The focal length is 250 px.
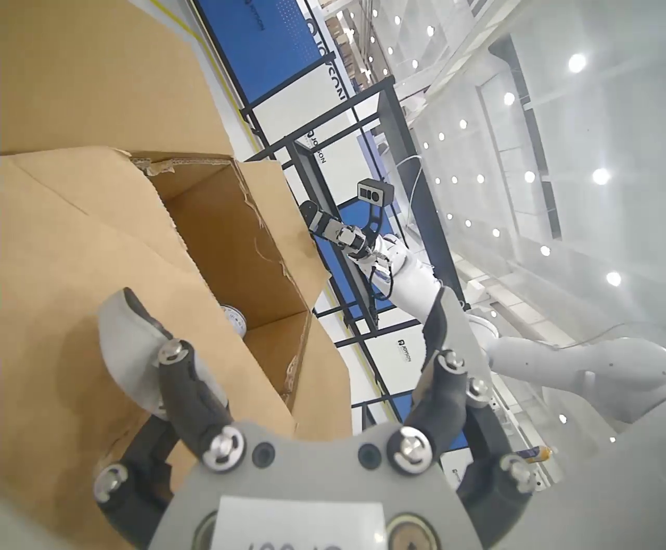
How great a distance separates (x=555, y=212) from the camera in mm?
3841

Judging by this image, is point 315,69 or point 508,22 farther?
point 508,22

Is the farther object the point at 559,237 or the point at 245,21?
the point at 559,237

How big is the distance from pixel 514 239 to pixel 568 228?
90.2cm

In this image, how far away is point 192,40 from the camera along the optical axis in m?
2.281

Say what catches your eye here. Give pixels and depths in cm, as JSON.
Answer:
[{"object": "box wall", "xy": [223, 218], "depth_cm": 32.6}]

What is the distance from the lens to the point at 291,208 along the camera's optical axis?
40.3cm

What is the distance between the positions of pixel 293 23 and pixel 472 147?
12.828 ft

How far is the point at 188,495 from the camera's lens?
5.0cm

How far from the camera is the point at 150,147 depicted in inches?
6.53

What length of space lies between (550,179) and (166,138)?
5.386m

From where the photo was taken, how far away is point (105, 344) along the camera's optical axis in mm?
75

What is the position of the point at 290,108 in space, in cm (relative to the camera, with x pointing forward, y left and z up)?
(269.9, 30.5, 189.1)

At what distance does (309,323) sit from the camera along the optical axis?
13.58 inches

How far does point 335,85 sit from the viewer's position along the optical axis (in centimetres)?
253.9

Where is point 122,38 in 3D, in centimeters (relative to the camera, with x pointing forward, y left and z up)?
(15.4, 13.6, 16.8)

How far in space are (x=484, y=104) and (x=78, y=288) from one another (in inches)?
231.34

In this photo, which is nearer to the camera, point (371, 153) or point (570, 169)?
point (371, 153)
